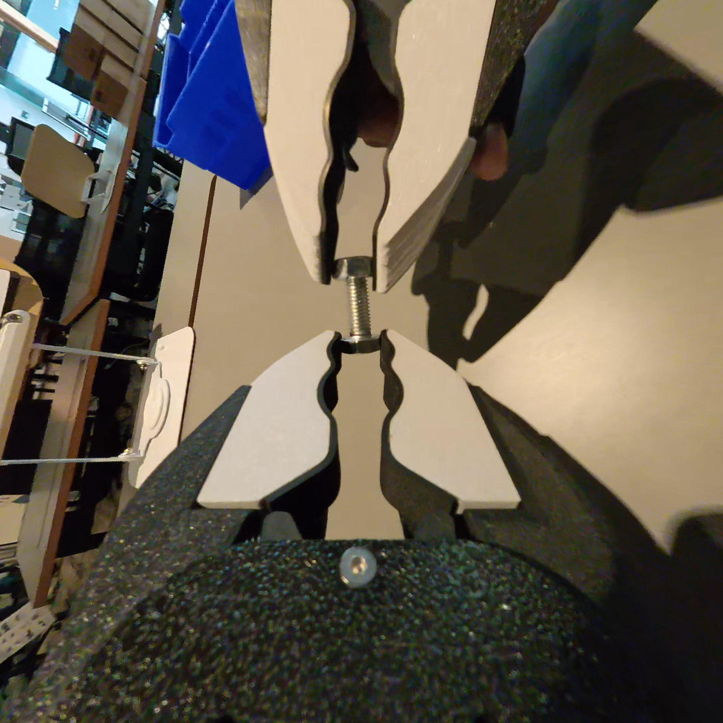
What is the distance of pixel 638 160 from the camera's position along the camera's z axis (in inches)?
5.39

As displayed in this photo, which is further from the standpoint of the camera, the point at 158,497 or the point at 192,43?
the point at 192,43

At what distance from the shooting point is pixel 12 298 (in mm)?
372

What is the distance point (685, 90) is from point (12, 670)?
4.956m

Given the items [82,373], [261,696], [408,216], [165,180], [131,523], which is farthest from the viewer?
[165,180]

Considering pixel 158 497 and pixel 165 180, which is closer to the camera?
pixel 158 497

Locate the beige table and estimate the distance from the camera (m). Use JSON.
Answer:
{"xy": [250, 242], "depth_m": 0.364}

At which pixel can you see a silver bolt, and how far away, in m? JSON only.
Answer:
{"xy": [357, 309], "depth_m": 0.121}

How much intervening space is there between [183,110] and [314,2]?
29.2cm

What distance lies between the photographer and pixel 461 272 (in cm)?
18.2

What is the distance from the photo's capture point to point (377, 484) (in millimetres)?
191

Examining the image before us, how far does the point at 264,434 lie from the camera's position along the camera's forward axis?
0.259ft

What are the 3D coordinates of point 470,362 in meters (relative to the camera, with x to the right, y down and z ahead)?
(0.061, 0.000, 0.169)

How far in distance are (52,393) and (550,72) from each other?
5.087 meters

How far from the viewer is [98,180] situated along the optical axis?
1.516 m

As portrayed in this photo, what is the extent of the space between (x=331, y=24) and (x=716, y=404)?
0.592 ft

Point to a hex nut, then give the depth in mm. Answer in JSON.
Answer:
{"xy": [360, 347], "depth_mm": 121}

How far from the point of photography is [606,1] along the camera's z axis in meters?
0.158

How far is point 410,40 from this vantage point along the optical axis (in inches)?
3.46

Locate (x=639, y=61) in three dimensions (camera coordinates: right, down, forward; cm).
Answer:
(13.2, -14.2, 14.4)
